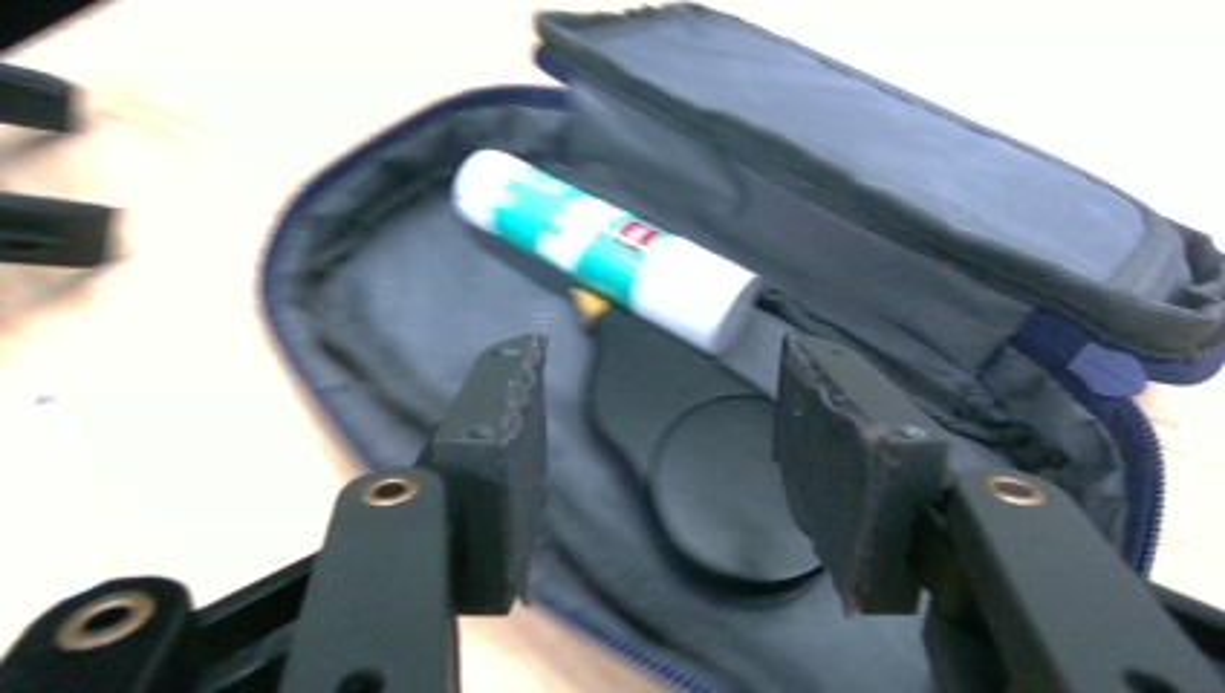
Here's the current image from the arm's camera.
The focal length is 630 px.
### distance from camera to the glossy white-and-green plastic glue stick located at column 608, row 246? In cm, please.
17.8

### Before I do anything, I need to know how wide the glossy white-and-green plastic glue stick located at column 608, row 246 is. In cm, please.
2.4

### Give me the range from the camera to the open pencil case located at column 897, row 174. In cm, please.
16.3

